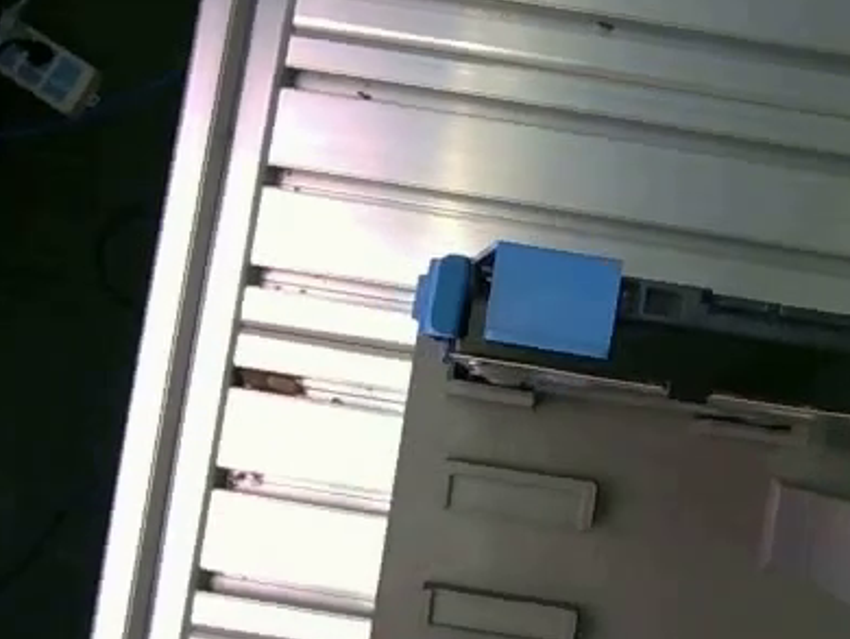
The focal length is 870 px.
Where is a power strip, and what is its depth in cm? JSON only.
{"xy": [16, 40], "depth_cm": 112.3}
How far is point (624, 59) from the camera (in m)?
0.341
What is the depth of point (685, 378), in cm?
18.1
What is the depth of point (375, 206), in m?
0.338
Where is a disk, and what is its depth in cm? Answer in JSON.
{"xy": [678, 341], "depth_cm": 18.1}
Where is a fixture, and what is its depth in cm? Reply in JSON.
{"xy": [670, 568], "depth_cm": 32.6}
